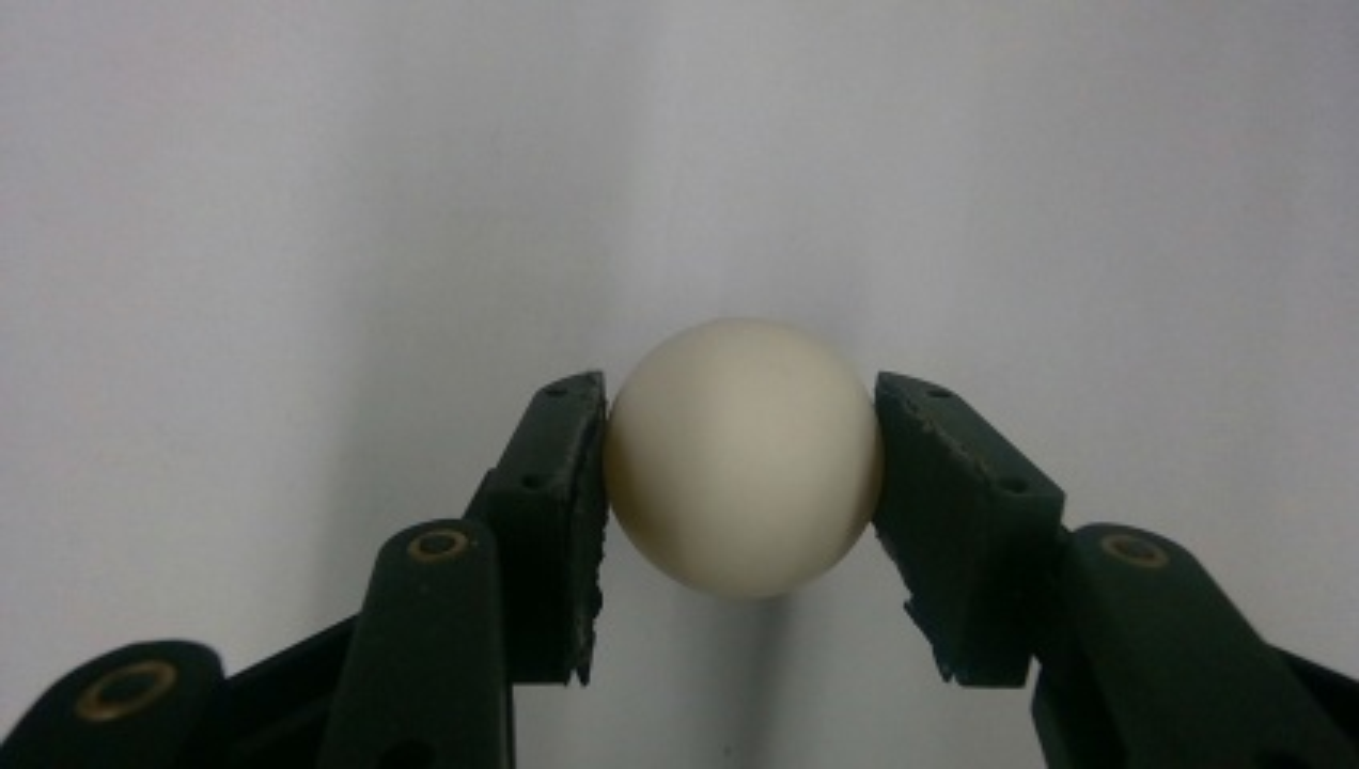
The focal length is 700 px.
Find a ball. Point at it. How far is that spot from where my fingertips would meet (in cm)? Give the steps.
Where the fingertips would meet: at (738, 430), depth ≈ 11.4 cm
Ball: at (742, 443), depth ≈ 7.8 cm
Ahead = object depth − fingertip depth = 7.8 − 11.4 = -3.6 cm
Right of the fingertips ≈ -0.3 cm
Down from the fingertips ≈ -0.1 cm
Distance = √(ahead² + right² + down²) = √((-3.6)² + (-0.3)² + (-0.1)²) = 3.6 cm
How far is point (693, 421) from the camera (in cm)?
7.9
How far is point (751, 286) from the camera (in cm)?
14.9
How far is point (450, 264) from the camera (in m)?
0.159
